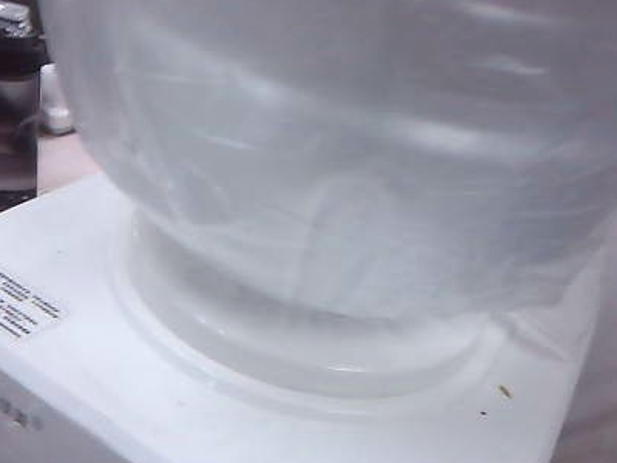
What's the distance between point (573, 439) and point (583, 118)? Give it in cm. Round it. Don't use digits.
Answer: thirty-four centimetres
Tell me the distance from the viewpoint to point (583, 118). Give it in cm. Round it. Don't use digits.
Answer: twenty-two centimetres
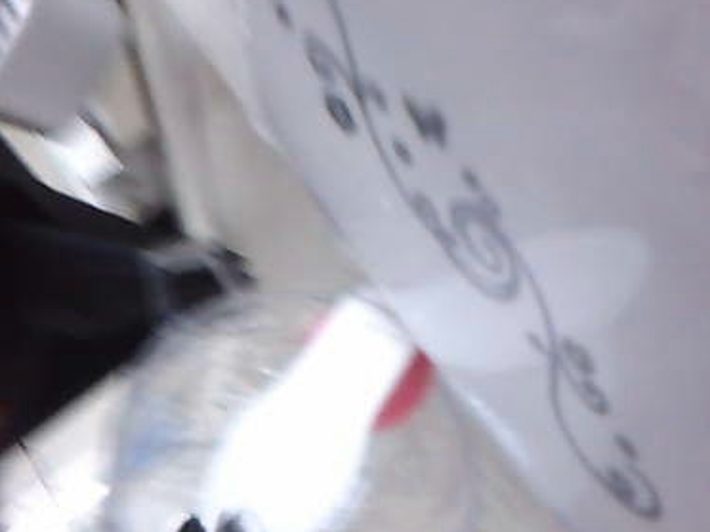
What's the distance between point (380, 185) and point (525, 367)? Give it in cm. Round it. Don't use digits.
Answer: three centimetres
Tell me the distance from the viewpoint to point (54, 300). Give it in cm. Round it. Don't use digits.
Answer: eighteen centimetres
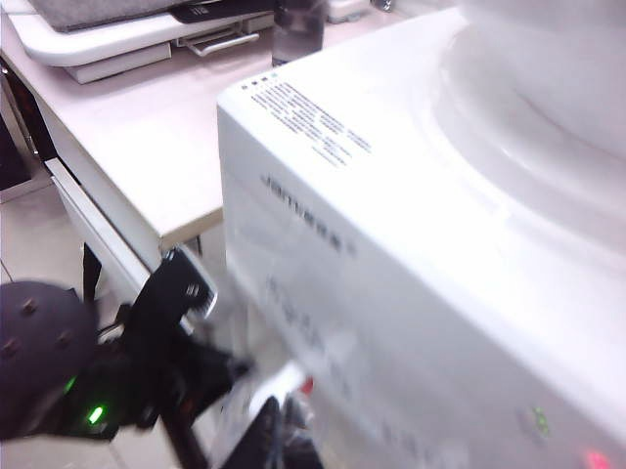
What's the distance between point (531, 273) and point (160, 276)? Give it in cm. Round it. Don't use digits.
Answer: twenty-four centimetres
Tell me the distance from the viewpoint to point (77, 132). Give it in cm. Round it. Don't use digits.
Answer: fifty-two centimetres
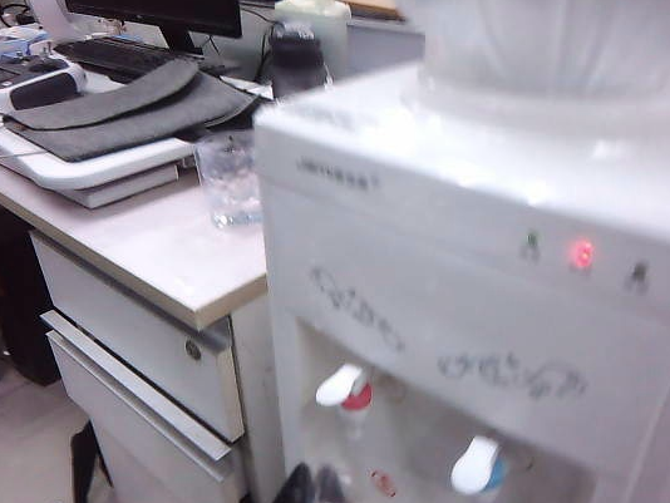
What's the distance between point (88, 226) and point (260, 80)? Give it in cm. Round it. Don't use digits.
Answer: fifty-five centimetres
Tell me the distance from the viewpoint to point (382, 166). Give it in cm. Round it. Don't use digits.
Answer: thirty-two centimetres
